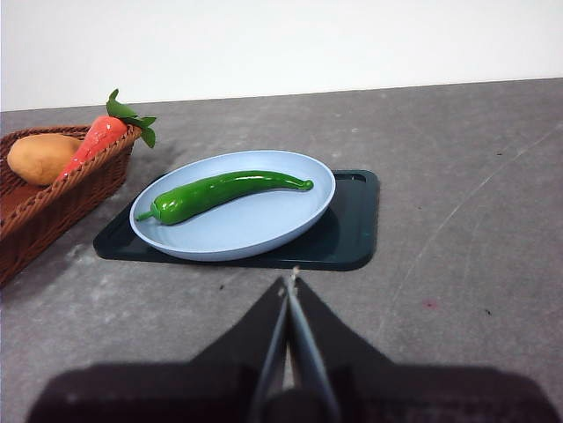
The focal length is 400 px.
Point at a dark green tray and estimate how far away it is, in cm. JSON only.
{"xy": [339, 242], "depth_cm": 34.3}
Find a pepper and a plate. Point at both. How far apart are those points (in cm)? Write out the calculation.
Pepper: pixel (185, 202), depth ≈ 38.5 cm
Plate: pixel (247, 226), depth ≈ 37.7 cm
Difference in the image plane ≈ 6.6 cm
Depth difference = 38.5 - 37.7 = 0.8 cm
Distance = √(difference in the image plane² + depth difference²) = √(6.6² + 0.8²) = 6.6 cm
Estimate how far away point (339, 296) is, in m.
0.296
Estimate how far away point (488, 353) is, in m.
0.241
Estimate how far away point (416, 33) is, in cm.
64.4
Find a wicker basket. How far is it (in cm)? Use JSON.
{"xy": [36, 213], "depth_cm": 34.9}
